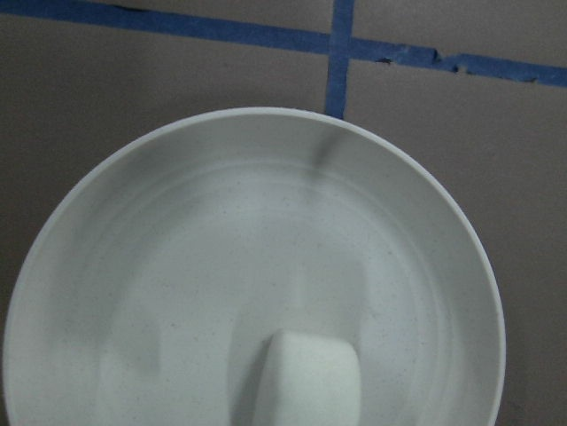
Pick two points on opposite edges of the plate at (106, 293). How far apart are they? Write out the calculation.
Actual size ≈ 21.2 cm
Edges: (22, 266), (490, 266)
Size in pixels = 490 - 22 = 468 px
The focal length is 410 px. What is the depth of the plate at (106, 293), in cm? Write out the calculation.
Depth = focal length * actual size / size in pixels = 410 * 21.2 / 468 = 18.6 cm
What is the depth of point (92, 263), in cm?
19.5
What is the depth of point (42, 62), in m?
0.196
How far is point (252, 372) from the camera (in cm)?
20.6
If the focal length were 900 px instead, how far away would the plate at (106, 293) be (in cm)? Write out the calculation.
Depth = focal length * actual size / size in pixels = 900 * 21.2 / 468 = 40.8 cm
